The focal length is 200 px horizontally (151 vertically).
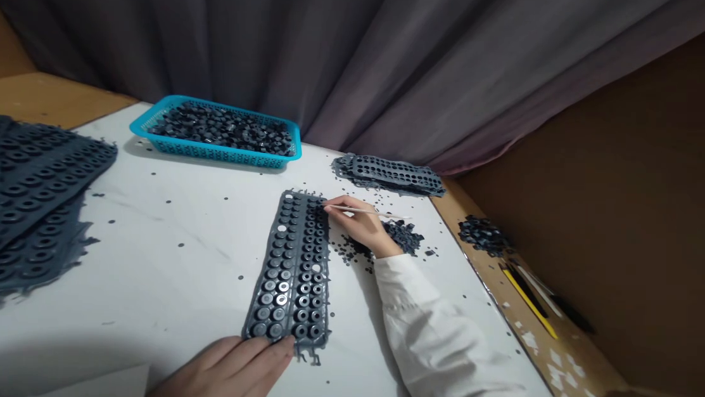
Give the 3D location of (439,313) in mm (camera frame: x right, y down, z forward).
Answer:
(97, 175, 269)

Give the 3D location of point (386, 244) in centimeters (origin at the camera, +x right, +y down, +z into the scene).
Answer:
(4.6, 8.6, 31.0)

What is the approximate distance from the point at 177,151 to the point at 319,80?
1.073 ft

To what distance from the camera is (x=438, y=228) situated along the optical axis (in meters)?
0.525

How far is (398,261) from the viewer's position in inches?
11.65

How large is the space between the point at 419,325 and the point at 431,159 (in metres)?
0.562

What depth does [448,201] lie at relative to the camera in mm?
637

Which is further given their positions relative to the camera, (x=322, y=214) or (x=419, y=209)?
(x=419, y=209)

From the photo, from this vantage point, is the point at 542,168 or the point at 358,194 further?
the point at 542,168

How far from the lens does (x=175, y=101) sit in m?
0.326

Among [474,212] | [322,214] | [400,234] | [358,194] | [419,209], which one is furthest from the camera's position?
[474,212]

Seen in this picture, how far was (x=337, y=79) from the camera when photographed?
364mm

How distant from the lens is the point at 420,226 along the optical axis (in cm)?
49.7

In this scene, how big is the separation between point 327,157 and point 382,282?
15.44 inches

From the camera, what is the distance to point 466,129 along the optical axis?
22.26 inches

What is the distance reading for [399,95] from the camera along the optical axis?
1.419ft

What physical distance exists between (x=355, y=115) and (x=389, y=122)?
3.95 inches

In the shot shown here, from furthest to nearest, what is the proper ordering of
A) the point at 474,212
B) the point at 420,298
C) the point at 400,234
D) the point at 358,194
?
the point at 474,212 > the point at 358,194 > the point at 400,234 > the point at 420,298

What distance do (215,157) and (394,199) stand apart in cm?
42.4

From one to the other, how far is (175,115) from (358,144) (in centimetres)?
43.6

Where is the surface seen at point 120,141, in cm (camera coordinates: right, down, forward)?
(-39.8, -13.0, 26.6)

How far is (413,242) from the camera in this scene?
437 millimetres
